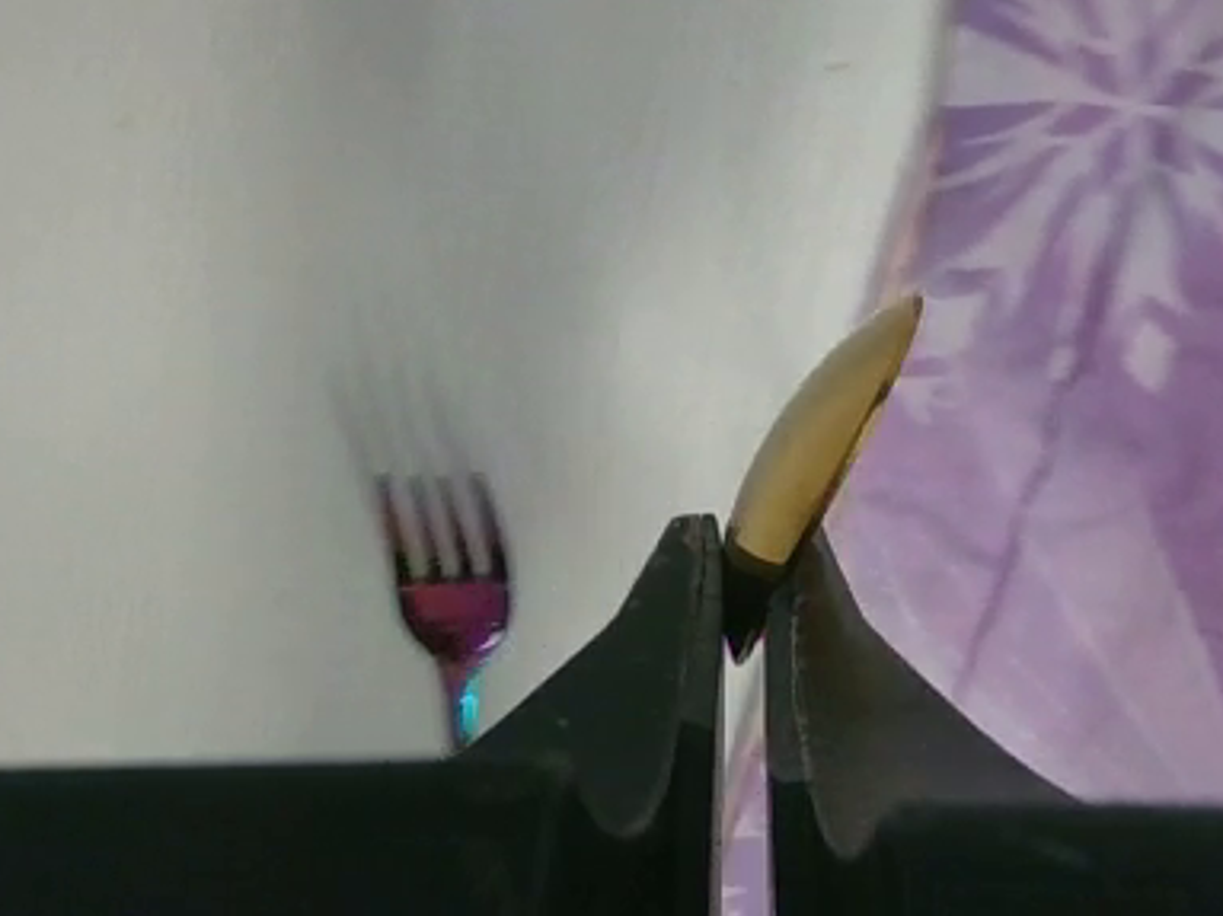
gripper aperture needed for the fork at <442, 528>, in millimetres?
25 millimetres.

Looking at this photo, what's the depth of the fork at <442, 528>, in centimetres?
27.7 centimetres.

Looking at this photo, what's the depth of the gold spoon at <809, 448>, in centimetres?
11.6 centimetres.

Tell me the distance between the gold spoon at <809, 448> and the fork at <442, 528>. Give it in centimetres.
17.8 centimetres.

